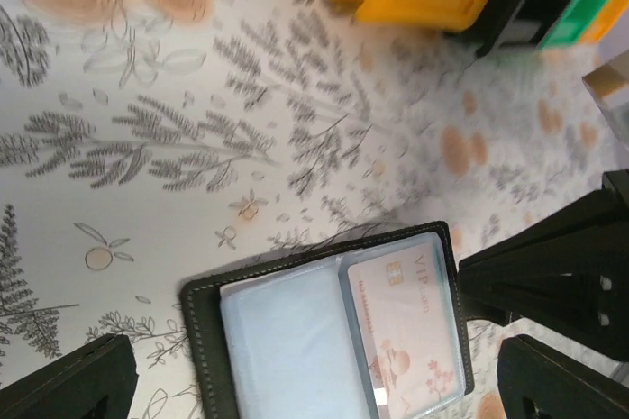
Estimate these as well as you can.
> Which way to the pale credit card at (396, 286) from the tool tip, left or right?
right
> what depth is the card holder at (200, 293) at
I need it in m. Leave out the unit.
0.154
> how far is the pale credit card in front of gripper along the direction its pointing
I need it in m. Leave out the unit.
0.101
> The card holder at (200, 293) sideways from the fingers: how far? I need it in m. Leave out the unit. Positive means right.
-0.046
